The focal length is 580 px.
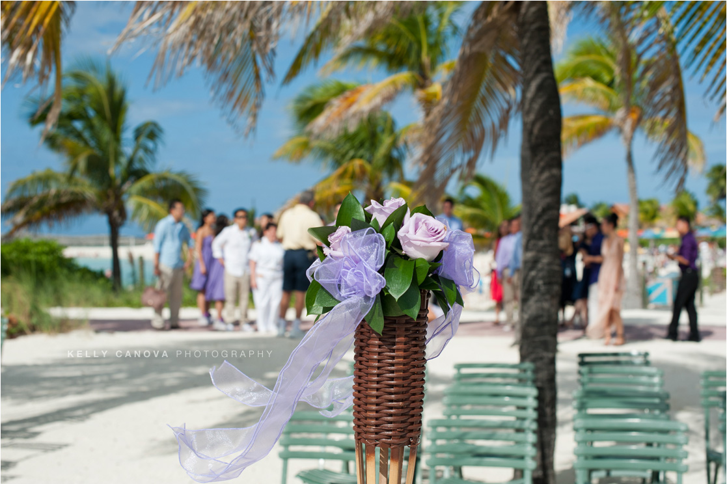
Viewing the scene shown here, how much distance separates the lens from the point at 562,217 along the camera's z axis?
1609cm

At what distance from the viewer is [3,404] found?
231 inches

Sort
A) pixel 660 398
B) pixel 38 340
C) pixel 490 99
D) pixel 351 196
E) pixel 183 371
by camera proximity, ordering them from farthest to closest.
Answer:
pixel 38 340 → pixel 183 371 → pixel 490 99 → pixel 660 398 → pixel 351 196

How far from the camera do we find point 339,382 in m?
1.79

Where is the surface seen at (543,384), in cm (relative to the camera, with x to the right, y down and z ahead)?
(123, 98, 396)

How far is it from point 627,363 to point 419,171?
2806 millimetres

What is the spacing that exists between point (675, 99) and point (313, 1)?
3631mm

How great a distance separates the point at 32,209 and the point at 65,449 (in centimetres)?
1417

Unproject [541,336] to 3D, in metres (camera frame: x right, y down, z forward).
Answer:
(1.23, 0.65, 4.00)

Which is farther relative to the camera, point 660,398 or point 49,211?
point 49,211

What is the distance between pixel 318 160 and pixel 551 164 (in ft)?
56.2

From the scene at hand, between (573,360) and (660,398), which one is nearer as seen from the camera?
(660,398)

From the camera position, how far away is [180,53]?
13.8 feet

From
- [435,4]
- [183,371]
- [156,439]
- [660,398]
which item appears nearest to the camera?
[660,398]

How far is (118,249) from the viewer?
17375 mm

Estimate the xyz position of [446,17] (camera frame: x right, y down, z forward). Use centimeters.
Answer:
(226, -613, 1584)

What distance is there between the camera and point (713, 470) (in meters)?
4.28

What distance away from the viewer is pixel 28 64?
13.4 feet

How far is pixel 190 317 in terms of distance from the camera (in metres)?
12.5

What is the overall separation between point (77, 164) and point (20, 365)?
1106 centimetres

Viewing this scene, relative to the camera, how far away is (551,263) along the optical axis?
3994 millimetres

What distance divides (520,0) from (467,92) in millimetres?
1378
